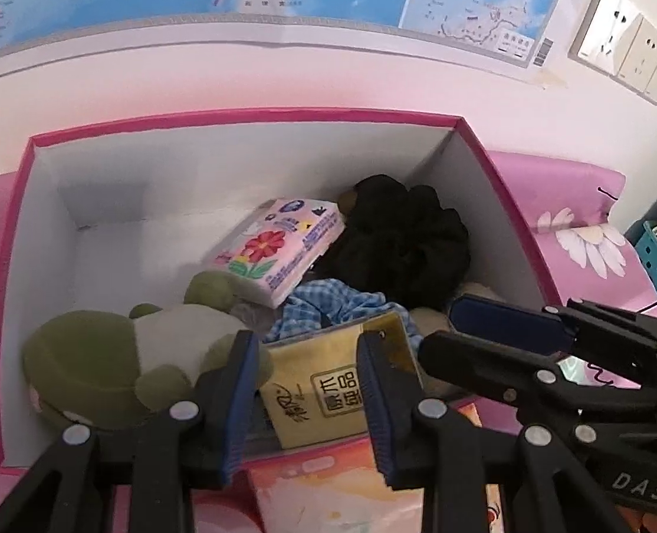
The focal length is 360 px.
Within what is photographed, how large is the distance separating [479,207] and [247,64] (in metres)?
0.178

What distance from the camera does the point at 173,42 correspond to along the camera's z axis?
0.555ft

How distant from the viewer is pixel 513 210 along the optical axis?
19.9cm

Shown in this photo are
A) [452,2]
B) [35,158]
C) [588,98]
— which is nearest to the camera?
[35,158]

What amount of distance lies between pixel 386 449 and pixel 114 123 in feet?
0.638

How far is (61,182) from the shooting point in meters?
0.177

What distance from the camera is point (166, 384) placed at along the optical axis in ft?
0.431

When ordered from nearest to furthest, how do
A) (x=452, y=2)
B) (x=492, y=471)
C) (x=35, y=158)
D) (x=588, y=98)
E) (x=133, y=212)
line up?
(x=492, y=471), (x=35, y=158), (x=452, y=2), (x=133, y=212), (x=588, y=98)

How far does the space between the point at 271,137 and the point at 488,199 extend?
0.143 metres

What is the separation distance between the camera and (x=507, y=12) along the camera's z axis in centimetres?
19.3

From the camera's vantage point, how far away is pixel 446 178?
0.837 ft

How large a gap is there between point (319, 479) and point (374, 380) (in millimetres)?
80

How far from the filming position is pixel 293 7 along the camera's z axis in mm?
171

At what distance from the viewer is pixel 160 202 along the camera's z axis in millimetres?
227

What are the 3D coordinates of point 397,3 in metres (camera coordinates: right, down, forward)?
(0.046, -0.164, 0.181)

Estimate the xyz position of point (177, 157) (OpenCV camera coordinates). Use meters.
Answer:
(-0.090, -0.065, 0.196)

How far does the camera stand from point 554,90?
0.266 meters

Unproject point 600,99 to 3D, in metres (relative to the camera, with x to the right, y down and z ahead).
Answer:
(0.302, -0.176, 0.282)

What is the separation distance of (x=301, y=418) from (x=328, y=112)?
0.166m

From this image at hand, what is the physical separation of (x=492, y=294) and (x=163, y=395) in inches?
7.56

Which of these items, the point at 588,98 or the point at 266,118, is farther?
the point at 588,98

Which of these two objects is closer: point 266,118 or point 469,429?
point 469,429

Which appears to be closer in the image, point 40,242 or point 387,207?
point 40,242
